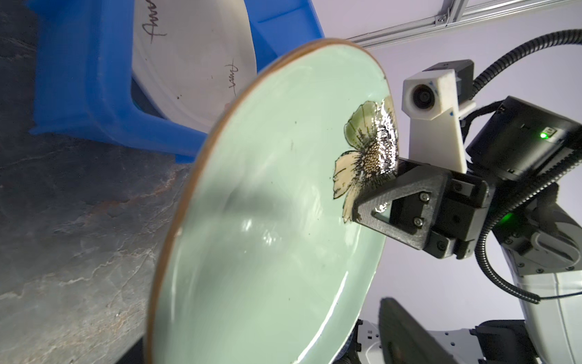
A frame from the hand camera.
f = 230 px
| depth at the spot at (49, 122) (meters) | 0.127 |
| the spot at (429, 307) range from camera (meters) | 0.701 |
| the spot at (328, 152) depth (from camera) (meters) | 0.139 |
| straight-line distance the spot at (49, 122) to the spot at (495, 16) (meters) | 0.978 |
| distance from camera to the spot at (55, 330) (meters) | 0.143 |
| range delta the spot at (495, 16) minus the spot at (106, 185) (meters) | 0.500 |
| spatial distance the spot at (106, 185) to the spot at (23, 286) (meters) | 0.071 |
| camera range to the spot at (23, 286) (meters) | 0.130 |
